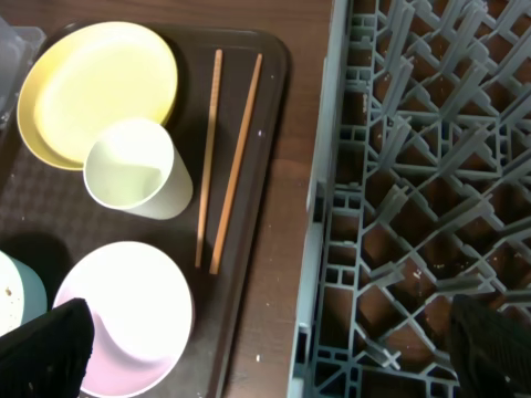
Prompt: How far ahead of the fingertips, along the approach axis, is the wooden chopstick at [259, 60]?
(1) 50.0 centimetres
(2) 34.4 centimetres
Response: 2

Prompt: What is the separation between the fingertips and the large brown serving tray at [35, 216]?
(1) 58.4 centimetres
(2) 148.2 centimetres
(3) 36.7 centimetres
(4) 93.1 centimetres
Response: 3

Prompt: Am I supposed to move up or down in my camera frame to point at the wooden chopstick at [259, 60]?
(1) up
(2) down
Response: 1

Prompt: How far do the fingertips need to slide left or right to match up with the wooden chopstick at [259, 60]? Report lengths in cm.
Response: Left by 0.5 centimetres.

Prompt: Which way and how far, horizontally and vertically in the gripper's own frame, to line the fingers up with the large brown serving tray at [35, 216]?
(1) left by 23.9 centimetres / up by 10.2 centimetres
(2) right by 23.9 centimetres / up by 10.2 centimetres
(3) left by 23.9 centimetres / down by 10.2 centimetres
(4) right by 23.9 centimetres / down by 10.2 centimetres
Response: 3

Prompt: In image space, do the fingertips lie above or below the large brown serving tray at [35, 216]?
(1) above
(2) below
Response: 2

